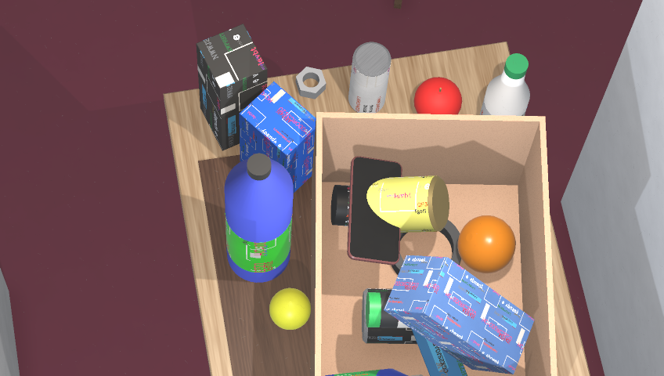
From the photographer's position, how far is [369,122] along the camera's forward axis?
95.13 inches

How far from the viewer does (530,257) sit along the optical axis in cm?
247.5

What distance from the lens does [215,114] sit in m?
2.545

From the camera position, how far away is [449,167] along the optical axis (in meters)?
2.553

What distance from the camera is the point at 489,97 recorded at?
8.231 ft

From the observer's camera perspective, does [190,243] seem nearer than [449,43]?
Yes

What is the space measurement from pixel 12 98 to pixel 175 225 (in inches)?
15.73

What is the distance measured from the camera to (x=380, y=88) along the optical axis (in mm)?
2575

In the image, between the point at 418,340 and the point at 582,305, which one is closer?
the point at 418,340

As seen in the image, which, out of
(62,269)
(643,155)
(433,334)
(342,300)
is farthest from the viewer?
(62,269)

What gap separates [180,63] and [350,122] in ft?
3.689

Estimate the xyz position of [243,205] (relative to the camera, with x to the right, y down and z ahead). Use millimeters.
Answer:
(-112, 22, 2320)

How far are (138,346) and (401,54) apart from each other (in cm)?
75.6

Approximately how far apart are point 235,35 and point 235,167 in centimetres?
20.9

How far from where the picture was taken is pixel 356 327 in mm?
2522

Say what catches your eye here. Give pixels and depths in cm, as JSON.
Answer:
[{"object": "bottle", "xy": [258, 218], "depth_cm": 232.7}, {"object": "nut", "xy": [313, 75], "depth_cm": 265.9}]

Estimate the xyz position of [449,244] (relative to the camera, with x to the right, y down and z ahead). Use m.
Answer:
(0.165, 0.078, 2.574)

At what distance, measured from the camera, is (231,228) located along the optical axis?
2403mm
